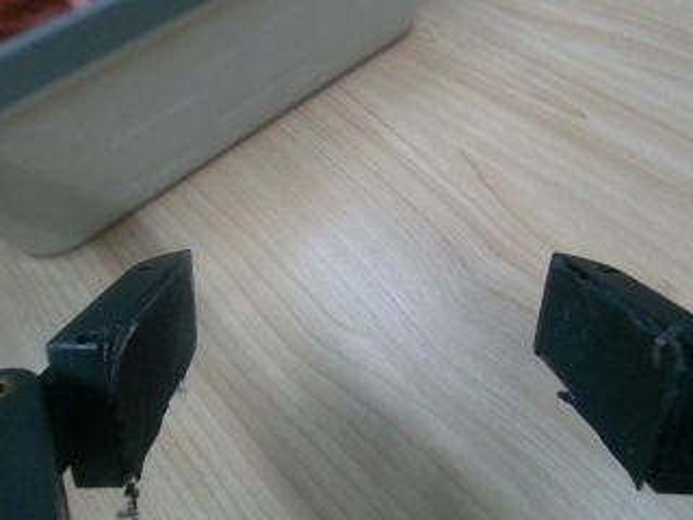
Input: Depth check: which is nearer the camera, the spot at <11, 113> or the spot at <312, 276>?
A. the spot at <11, 113>
B. the spot at <312, 276>
Output: A
Input: what is distance of the spot at <557, 243> to the camera
A. 7.5 inches
B. 16.5 inches
C. 36.2 inches
D. 79.6 inches
Output: A
Input: How far is the spot at <380, 421> from where the picture was taken?
A. 3.0 inches
B. 6.2 inches
C. 1.4 inches
Output: B
Input: distance camera the spot at <629, 35>
A. 16.5 inches
B. 27.0 inches
C. 44.0 inches
D. 10.1 inches
Output: D
